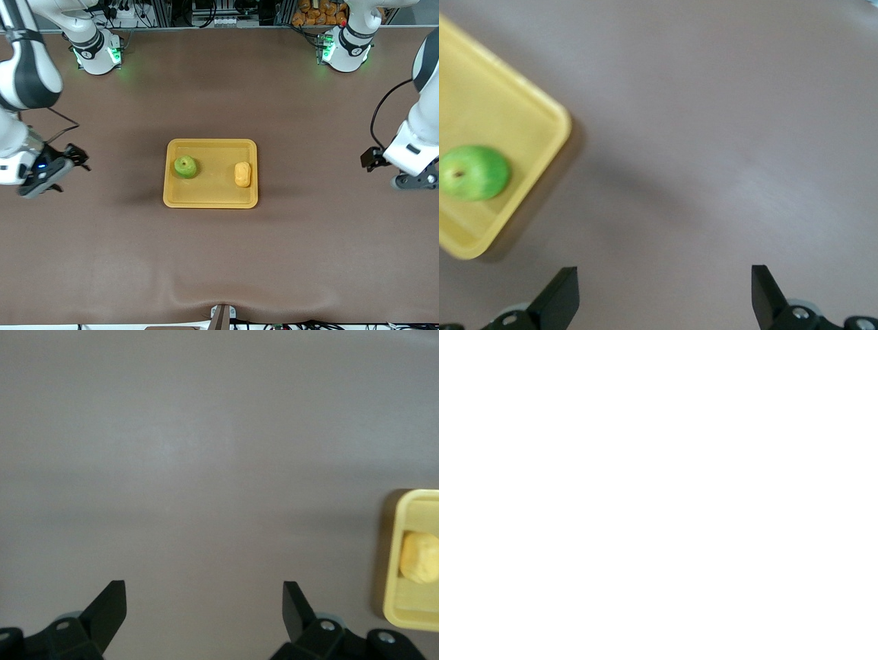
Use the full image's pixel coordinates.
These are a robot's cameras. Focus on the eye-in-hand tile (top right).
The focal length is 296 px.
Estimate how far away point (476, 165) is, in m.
0.384
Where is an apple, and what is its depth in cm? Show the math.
Location: (473, 173)
Opposite edges: (475, 145), (475, 200)
Apparent span = 200 - 145 = 55 px
Real span ≈ 7.4 cm
Depth = focal length · real span / apparent span = 296 · 7.4 / 55 = 39.8 cm
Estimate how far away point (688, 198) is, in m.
0.428
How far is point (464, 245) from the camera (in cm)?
42.1
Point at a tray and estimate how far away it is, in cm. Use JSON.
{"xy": [516, 109], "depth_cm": 45.0}
